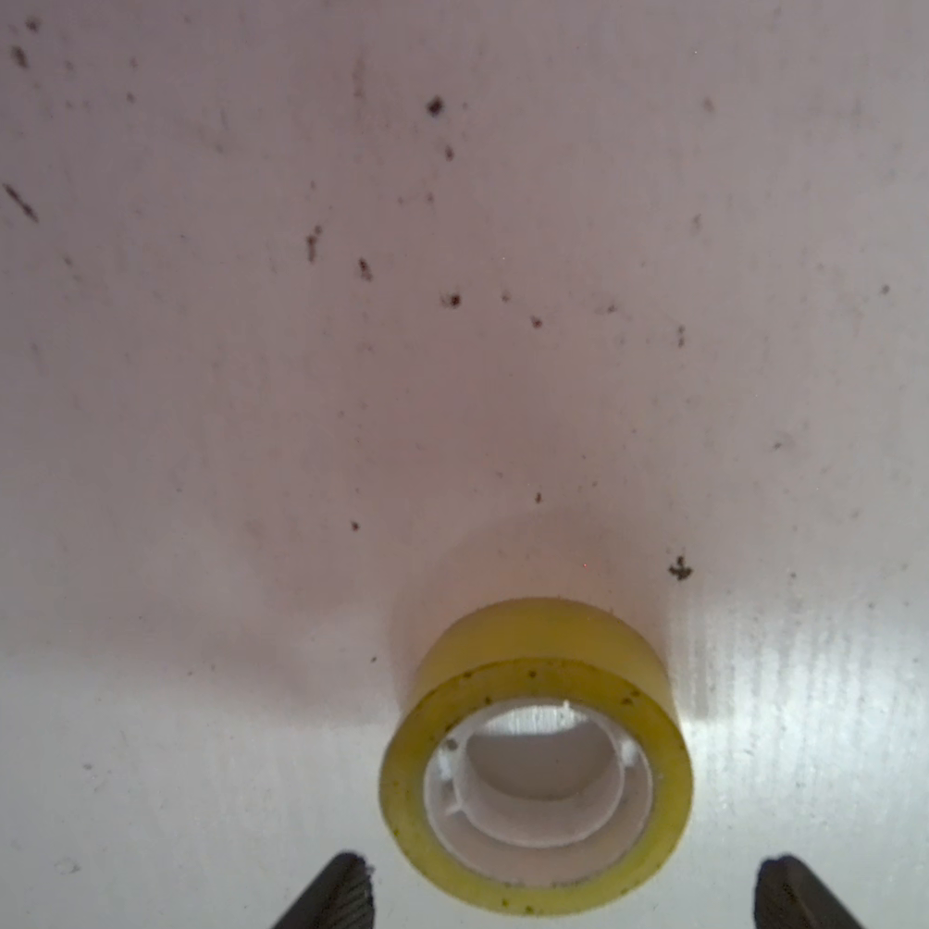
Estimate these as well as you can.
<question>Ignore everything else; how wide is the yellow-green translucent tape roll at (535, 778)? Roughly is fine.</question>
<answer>My estimate is 5 centimeters.</answer>
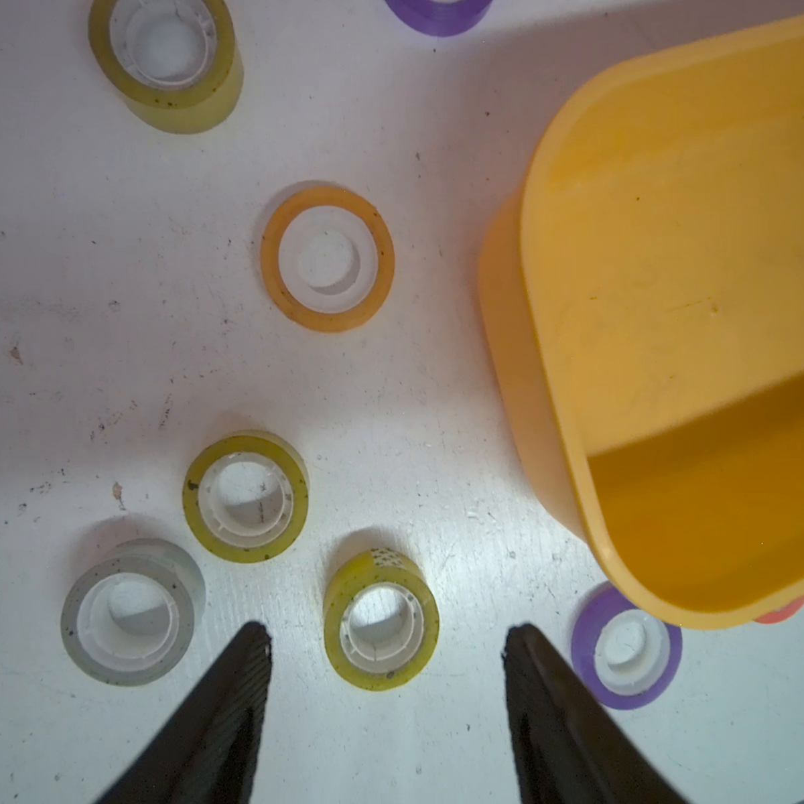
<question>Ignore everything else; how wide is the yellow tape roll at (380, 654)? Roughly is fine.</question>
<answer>My estimate is 5 centimeters.</answer>
